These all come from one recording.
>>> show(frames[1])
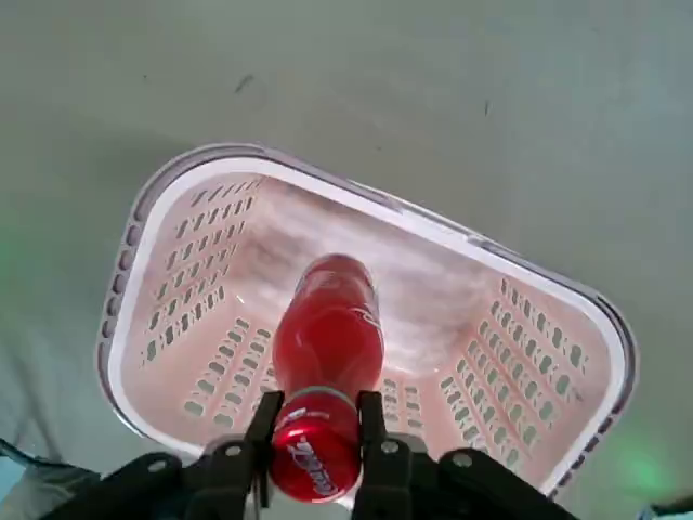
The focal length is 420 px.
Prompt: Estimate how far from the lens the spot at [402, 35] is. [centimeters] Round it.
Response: Approximately 33 cm

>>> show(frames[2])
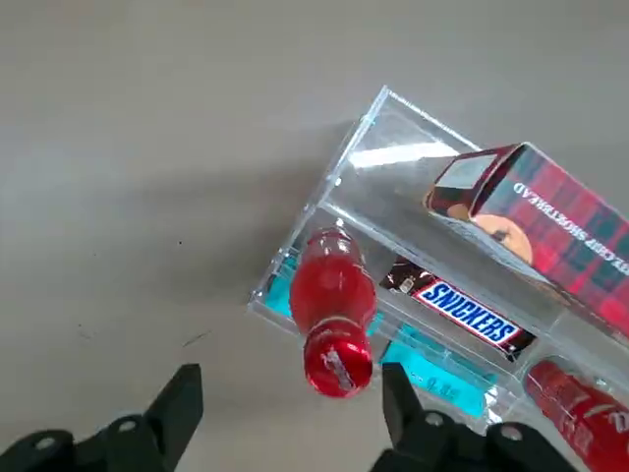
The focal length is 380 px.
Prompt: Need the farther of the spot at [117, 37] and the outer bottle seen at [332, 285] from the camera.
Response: The spot at [117, 37]

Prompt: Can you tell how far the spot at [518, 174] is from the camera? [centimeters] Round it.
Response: Approximately 16 cm

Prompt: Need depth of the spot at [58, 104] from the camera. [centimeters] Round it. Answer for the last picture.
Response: Approximately 38 cm

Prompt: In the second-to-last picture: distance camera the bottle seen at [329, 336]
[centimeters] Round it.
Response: Approximately 17 cm

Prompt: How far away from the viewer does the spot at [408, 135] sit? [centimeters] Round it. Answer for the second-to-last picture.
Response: Approximately 36 cm

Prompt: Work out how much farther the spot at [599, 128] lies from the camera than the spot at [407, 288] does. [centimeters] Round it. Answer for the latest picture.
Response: Approximately 6 cm

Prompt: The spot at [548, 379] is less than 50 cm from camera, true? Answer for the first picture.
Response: Yes

